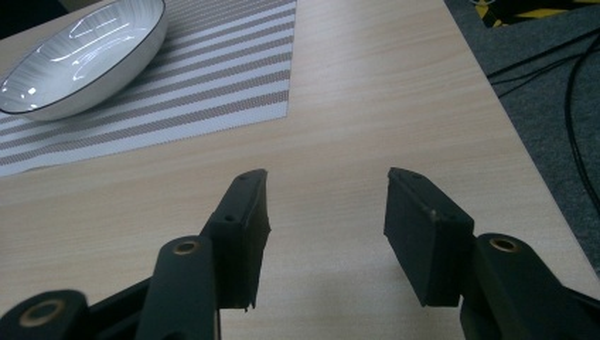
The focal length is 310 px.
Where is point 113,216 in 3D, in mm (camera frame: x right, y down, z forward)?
(-120, 30, 197)

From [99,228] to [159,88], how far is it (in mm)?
136

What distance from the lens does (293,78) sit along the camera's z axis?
22.1cm

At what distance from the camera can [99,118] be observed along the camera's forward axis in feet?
0.910

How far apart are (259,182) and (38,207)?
0.228 meters

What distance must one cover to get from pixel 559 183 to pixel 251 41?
0.892 meters

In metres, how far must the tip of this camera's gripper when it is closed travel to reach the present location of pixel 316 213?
0.044

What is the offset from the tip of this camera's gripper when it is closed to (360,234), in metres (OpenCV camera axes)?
(0.019, 0.023, 0.028)

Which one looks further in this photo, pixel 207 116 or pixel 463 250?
pixel 207 116

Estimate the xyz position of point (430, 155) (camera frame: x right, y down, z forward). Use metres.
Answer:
(0.065, -0.007, 0.152)

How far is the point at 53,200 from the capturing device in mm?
228

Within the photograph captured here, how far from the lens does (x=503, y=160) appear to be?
139 millimetres

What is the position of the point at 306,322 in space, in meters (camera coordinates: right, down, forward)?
(0.003, 0.063, 0.126)

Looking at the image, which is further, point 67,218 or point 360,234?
point 67,218

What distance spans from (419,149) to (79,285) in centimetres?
20.1

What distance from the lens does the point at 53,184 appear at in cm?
23.9

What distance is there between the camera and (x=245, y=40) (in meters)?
0.276

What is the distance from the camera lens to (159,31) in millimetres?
280

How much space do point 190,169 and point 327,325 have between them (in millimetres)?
129

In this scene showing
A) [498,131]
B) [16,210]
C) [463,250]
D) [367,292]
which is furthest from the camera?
[16,210]

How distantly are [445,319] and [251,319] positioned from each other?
0.256 feet

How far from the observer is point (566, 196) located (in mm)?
764

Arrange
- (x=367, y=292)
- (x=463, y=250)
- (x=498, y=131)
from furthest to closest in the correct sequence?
(x=498, y=131) → (x=367, y=292) → (x=463, y=250)

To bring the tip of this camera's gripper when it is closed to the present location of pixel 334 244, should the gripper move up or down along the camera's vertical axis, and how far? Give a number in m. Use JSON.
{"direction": "down", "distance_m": 0.028}

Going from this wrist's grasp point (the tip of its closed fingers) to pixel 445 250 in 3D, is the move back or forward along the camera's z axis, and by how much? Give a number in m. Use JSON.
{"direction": "back", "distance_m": 0.043}

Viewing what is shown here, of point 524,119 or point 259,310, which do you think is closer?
point 259,310

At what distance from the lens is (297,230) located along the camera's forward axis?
0.497 ft
